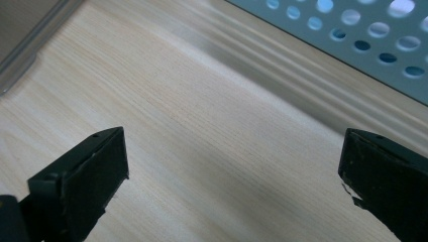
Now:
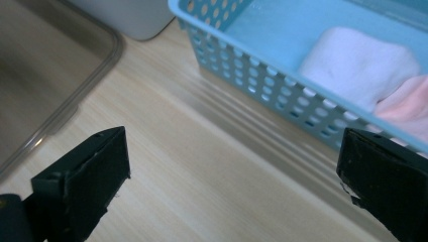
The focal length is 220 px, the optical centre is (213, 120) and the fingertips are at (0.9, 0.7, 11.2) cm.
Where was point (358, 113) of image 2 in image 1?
out of view
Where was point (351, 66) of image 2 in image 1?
out of view
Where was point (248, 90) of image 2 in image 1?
[286, 16]
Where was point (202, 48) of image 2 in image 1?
out of view
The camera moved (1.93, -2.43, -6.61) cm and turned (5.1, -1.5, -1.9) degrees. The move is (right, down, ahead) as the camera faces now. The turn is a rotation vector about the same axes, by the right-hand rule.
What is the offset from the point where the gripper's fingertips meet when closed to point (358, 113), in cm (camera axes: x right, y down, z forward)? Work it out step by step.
Same point in image 1: out of view, so can't triangulate
Depth by eye ≈ 12.9 cm
Right of the camera = (x - centre x) · depth / focal length = (358 - 213) · 12.9 / 220 = 8.5 cm
Down from the camera = (y - centre y) · depth / focal length = (113 - 120) · 12.9 / 220 = -0.4 cm
From the fingertips = (right, down, depth) - fingertips = (8.5, -0.4, 12.9) - (0.9, 0.7, 11.2) = (7.6, -1.1, 1.7) cm
Would the fingertips close on that exact spot? no
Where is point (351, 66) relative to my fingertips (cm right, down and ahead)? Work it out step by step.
Same point in image 1: out of view, so can't triangulate
Depth by eye ≈ 17.7 cm
Right of the camera = (x - centre x) · depth / focal length = (351 - 213) · 17.7 / 220 = 11.1 cm
Down from the camera = (y - centre y) · depth / focal length = (66 - 120) · 17.7 / 220 = -4.3 cm
From the fingertips = (right, down, depth) - fingertips = (11.1, -4.3, 17.7) - (0.9, 0.7, 11.2) = (10.2, -5.0, 6.5) cm
Would the fingertips close on that exact spot? no
